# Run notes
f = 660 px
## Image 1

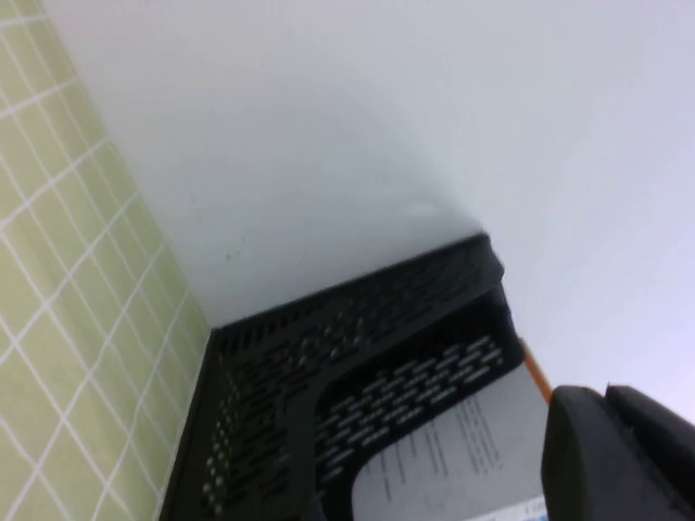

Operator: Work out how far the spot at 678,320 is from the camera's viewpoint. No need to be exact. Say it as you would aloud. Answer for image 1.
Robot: Sixty-six centimetres
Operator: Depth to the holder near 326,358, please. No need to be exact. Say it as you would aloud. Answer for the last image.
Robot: Fifty-one centimetres
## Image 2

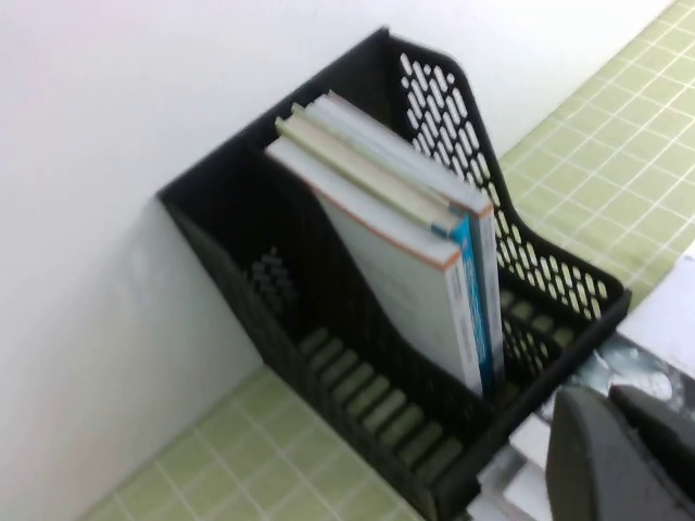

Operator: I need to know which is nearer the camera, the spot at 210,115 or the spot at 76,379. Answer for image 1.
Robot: The spot at 76,379
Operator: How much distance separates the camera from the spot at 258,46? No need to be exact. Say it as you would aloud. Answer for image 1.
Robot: Fifty-two centimetres
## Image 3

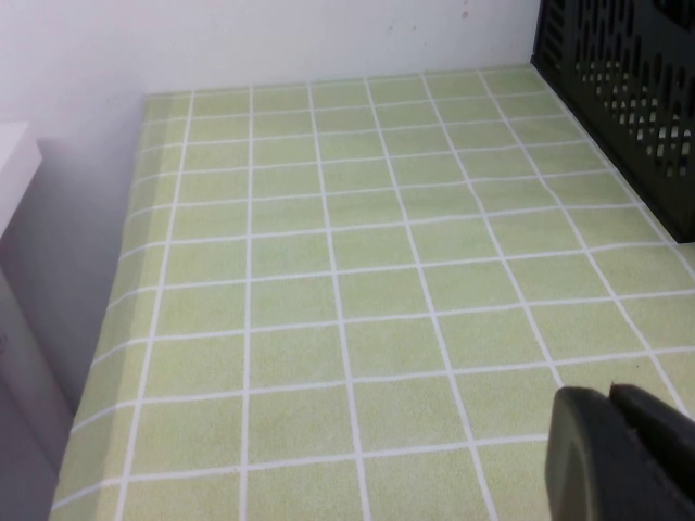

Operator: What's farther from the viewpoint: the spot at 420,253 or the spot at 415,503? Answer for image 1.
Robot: The spot at 420,253
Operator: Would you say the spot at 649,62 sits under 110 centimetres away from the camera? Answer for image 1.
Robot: Yes
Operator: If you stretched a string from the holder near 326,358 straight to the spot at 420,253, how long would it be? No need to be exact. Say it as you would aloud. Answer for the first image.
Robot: Fifteen centimetres
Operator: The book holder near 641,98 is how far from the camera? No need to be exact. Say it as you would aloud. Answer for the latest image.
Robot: Forty-one centimetres
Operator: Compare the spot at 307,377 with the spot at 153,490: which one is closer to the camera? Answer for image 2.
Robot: The spot at 307,377
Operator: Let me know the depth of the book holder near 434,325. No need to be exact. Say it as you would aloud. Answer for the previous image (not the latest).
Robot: Fifty-one centimetres
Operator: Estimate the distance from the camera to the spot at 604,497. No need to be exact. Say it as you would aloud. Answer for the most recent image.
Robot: Eight centimetres
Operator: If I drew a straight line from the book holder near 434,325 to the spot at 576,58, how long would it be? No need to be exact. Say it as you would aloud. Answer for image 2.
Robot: Fifty-one centimetres
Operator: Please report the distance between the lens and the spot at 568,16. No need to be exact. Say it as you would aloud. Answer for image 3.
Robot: Fifty centimetres
